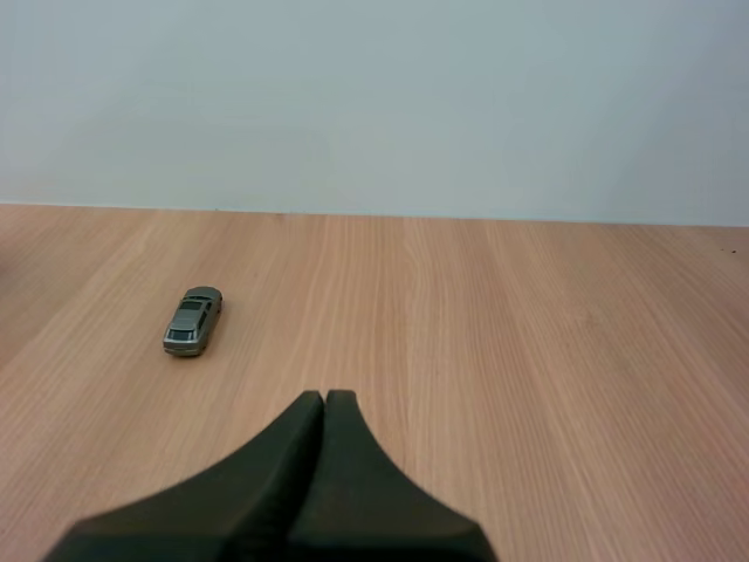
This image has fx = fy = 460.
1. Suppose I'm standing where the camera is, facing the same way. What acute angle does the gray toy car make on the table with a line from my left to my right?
88°
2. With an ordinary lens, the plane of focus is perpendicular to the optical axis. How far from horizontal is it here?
55°
